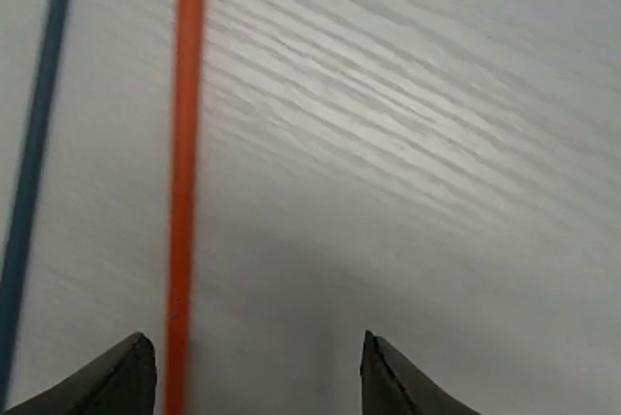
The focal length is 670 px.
1. In the left-right direction, how far is the dark blue stick near (17, 246) from the fingers (mm)?
Left by 67 mm.
2. how far forward must the claw go to be level with the dark blue stick near (17, 246)
(Unit: mm)
About 39 mm.
